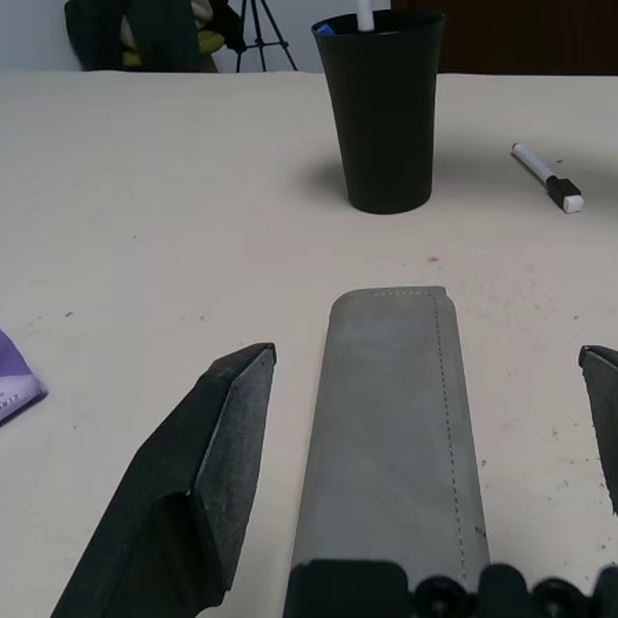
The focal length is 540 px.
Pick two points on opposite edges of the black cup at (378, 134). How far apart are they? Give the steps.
Physical size ~ 13.2 cm
Edge pixels: (378, 11), (378, 212)
Apparent size = 212 - 11 = 201 px
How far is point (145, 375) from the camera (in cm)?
25.6
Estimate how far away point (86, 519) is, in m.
0.195
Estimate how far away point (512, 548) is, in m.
0.174
